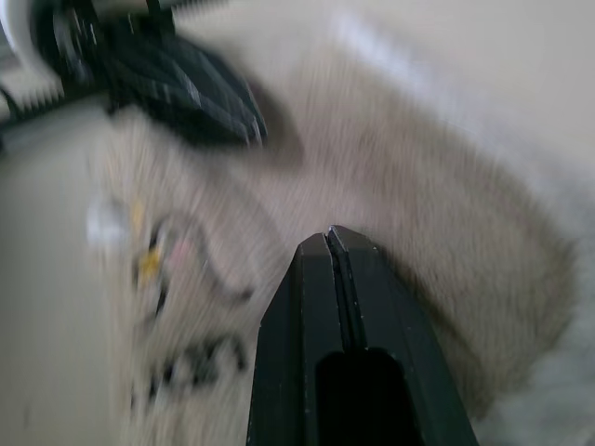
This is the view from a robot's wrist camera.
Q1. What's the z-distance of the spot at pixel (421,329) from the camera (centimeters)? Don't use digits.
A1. Six centimetres

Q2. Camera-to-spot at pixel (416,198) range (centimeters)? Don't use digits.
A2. Nine centimetres

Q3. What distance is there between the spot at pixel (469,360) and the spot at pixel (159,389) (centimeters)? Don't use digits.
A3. Seven centimetres

